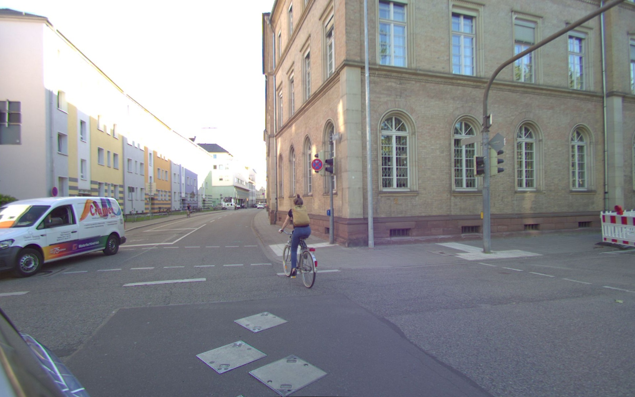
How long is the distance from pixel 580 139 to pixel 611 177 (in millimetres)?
2035

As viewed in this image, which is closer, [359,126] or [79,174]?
[359,126]

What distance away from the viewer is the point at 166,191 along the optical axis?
46272 mm

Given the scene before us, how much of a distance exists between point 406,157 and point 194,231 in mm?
13180

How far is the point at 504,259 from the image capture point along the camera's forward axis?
893cm

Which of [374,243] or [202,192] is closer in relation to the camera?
[374,243]

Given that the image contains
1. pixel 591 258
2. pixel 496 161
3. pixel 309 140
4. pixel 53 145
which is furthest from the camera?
pixel 53 145

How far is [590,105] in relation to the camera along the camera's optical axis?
46.9 ft

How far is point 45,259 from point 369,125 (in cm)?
913

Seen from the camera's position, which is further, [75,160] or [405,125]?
[75,160]

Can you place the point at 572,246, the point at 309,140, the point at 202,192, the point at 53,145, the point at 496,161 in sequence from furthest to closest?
the point at 202,192
the point at 53,145
the point at 309,140
the point at 572,246
the point at 496,161

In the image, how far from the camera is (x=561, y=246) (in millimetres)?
10792

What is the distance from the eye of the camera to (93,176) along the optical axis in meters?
25.7

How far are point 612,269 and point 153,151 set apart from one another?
143 ft

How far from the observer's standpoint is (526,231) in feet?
42.5

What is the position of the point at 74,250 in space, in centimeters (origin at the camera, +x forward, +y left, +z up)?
(859, 619, -136)

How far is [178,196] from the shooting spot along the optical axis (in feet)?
172

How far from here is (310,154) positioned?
16.2m

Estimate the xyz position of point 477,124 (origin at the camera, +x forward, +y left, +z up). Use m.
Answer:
(12.59, -6.29, 2.70)

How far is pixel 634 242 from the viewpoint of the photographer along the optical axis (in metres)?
9.99

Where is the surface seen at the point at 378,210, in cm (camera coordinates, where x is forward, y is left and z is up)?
(1120, -225, -42)

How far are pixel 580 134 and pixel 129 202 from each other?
36.0 metres

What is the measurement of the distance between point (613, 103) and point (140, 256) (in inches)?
768
